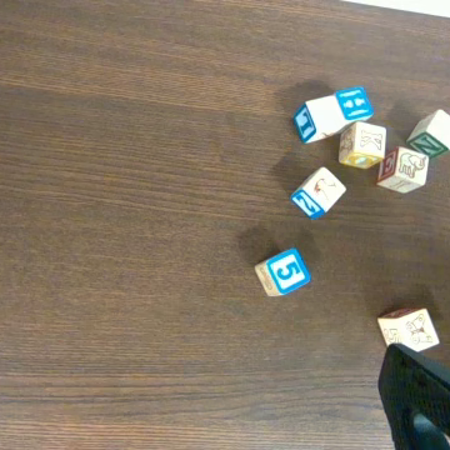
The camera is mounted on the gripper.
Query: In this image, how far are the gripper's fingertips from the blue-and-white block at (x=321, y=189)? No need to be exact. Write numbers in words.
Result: two hundred ninety-two millimetres
